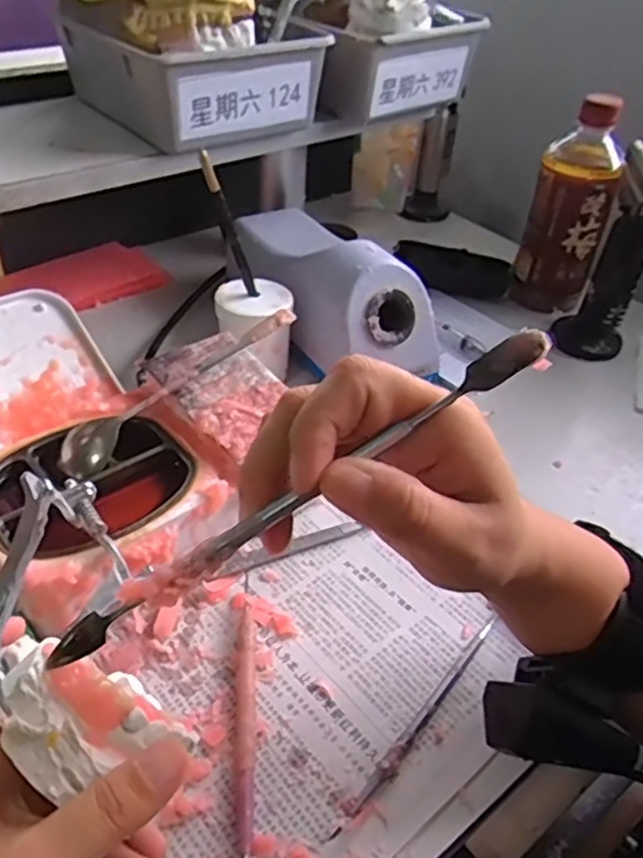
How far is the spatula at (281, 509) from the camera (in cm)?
20.9
